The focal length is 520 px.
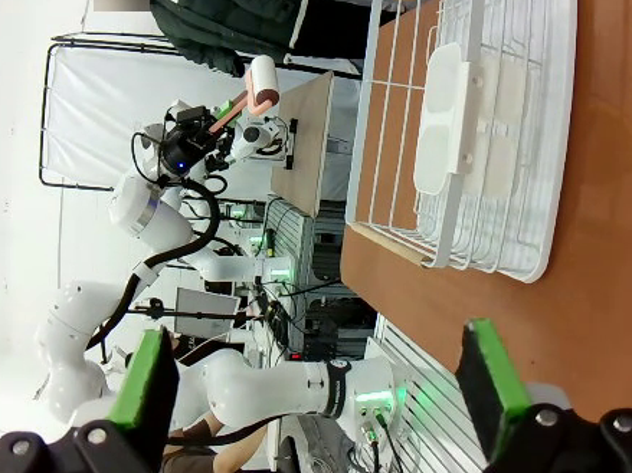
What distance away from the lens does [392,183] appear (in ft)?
3.60

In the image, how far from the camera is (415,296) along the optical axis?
3.035 ft

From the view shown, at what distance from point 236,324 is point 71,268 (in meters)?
1.25

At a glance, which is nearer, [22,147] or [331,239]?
[331,239]

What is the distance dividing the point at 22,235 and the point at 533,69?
10.364 ft

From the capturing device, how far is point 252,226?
265.6 cm

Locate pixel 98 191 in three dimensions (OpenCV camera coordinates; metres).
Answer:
(-1.320, -0.259, 2.972)

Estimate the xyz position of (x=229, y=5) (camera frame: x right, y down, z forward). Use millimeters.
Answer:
(-341, -899, 1875)

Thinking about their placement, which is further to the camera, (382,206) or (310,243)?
(310,243)

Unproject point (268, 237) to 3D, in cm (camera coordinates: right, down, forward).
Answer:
(-22.9, 0.8, 251.1)

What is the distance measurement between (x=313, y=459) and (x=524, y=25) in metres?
2.00

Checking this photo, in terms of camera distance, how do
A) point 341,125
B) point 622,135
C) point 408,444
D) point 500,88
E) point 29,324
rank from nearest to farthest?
point 622,135 → point 500,88 → point 408,444 → point 341,125 → point 29,324

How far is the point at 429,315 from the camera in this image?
0.86 metres

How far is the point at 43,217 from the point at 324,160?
2.09 metres

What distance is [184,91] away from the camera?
115.47 inches

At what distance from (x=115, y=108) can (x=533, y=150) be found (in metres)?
2.77

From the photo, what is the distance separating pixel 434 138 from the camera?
0.54 meters

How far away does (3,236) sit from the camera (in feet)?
9.49

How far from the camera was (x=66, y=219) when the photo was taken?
2.96 meters

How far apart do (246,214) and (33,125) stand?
58.75 inches

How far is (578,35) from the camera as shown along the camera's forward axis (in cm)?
52.0

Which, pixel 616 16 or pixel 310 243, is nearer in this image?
pixel 616 16

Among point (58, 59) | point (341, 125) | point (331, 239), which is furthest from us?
point (58, 59)
